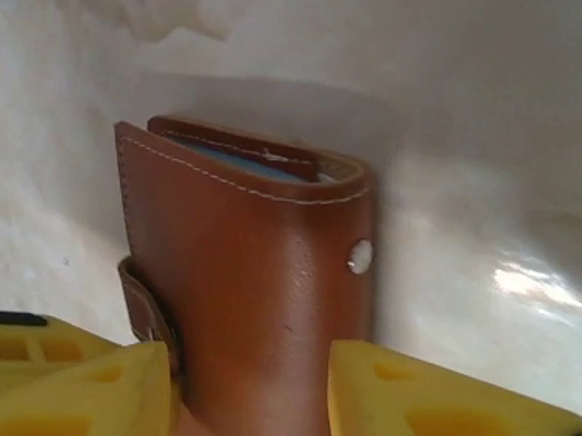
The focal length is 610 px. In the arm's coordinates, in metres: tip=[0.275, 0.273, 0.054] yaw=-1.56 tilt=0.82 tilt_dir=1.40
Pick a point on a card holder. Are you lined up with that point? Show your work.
Card holder: pixel (246, 290)
Going straight down, the gripper lands at: (406, 269)
Offset right in the image ≈ -0.022 m
Offset up in the image ≈ -0.005 m
Image right, in the arm's axes = (cos(yaw), sin(yaw)) = (cos(-1.56), sin(-1.56)) = (0.011, -1.000)
Image up, in the arm's axes = (-sin(yaw), cos(yaw)) = (1.000, 0.011)
Move = offset right · image right + offset up · image up = -0.022 · (0.011, -1.000) + (-0.005) · (1.000, 0.011) = (-0.005, 0.022) m
Target = tip + move = (0.275, 0.273) + (-0.005, 0.022) = (0.270, 0.295) m
Length of the move = √((-0.005)² + 0.022²) = 0.023 m
Lined up (within 0.02 m)? 0.023 ≥ 0.02, so no
